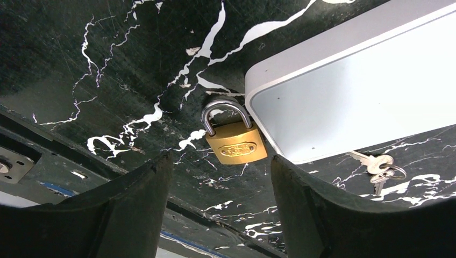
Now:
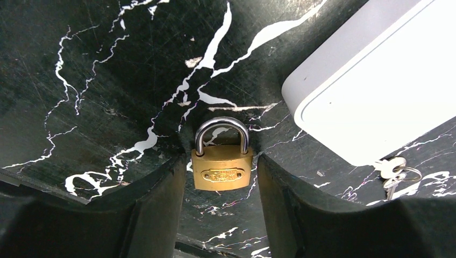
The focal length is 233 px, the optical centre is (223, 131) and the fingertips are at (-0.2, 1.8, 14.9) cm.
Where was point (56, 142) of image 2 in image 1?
[80, 107]
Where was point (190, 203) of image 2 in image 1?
[190, 173]
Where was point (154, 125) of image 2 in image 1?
[160, 102]
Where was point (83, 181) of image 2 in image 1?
[101, 143]
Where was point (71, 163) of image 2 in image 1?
[92, 127]
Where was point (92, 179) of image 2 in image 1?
[109, 142]
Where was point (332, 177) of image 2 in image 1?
[320, 166]
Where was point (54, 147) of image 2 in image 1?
[79, 111]
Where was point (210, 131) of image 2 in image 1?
[209, 112]
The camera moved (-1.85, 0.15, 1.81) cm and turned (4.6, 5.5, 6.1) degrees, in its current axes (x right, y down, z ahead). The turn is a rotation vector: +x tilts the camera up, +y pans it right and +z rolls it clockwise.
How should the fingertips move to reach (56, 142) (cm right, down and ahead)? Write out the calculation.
In image 1: (80, 107)
Lens distortion: small
Corrected for the turn = (80, 107) rotated by (-4.6, -5.5, -6.1) degrees = (47, 142)
Parallax in x = 47 - 56 = -9 px, too small to triangulate
Estimated depth ~ 13.2 cm
Right of the camera = (x - centre x) * depth / focal length = (56 - 223) * 13.2 / 233 = -9.5 cm
Down from the camera = (y - centre y) * depth / focal length = (142 - 131) * 13.2 / 233 = 0.6 cm
Offset = (right, down, depth) - fingertips = (-9.5, 0.6, 13.2) - (-0.2, 1.8, 14.9) = (-9.3, -1.2, -1.7) cm
Between the fingers? no
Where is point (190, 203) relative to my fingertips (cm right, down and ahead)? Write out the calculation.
In image 1: (190, 173)
Lens distortion: small
Corrected for the turn = (190, 173) rotated by (-4.6, -5.5, -6.1) degrees = (172, 198)
Parallax in x = 172 - 190 = -18 px
Pixels from centre = 172 - 223 = -51 px
Depth = (focal length * move right - pixels from centre * move ahead) / parallax = (233 * (-1.85) - (-51) * 1.81) / (-18) = (-431.05 - (-92.31)) / (-18) = -338.74 / (-18) = 18.8 cm
Right of the camera = (x - centre x) * depth / focal length = (190 - 223) * 18.8 / 233 = -2.7 cm
Down from the camera = (y - centre y) * depth / focal length = (203 - 131) * 18.8 / 233 = 5.8 cm
Offset = (right, down, depth) - fingertips = (-2.7, 5.8, 18.8) - (-0.2, 1.8, 14.9) = (-2.5, 4.0, 3.9) cm
Between the fingers? no
